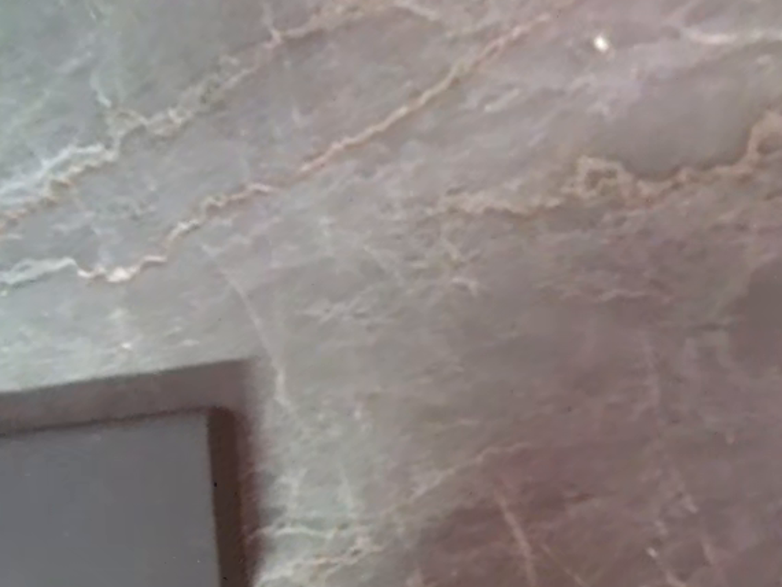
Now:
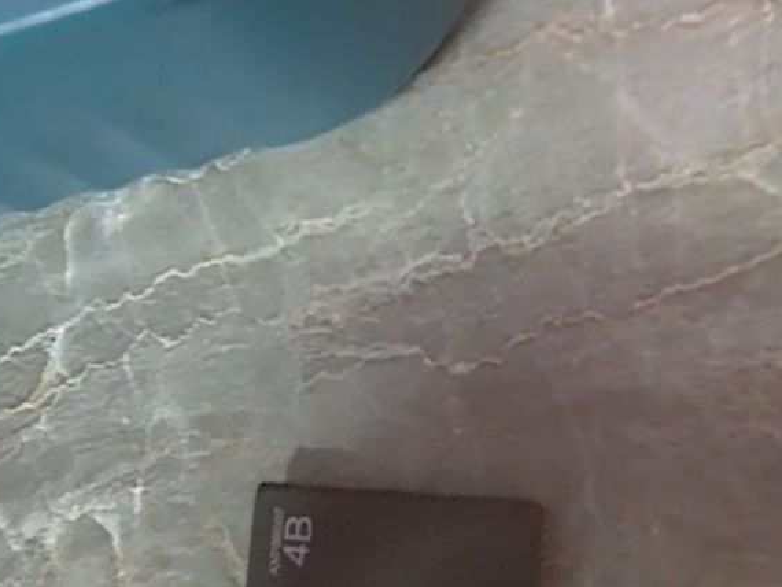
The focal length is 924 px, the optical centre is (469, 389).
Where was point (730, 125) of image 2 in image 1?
out of view
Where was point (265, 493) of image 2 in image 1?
out of view
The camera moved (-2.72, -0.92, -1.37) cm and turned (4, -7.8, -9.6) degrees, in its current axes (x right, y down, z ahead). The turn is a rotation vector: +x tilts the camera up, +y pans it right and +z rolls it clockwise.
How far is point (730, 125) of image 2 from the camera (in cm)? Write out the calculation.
Match in image 1: out of view, so can't triangulate
Estimated depth ~ 14.7 cm
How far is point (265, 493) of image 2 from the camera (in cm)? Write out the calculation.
Match in image 1: out of view, so can't triangulate
Estimated depth ~ 14.5 cm
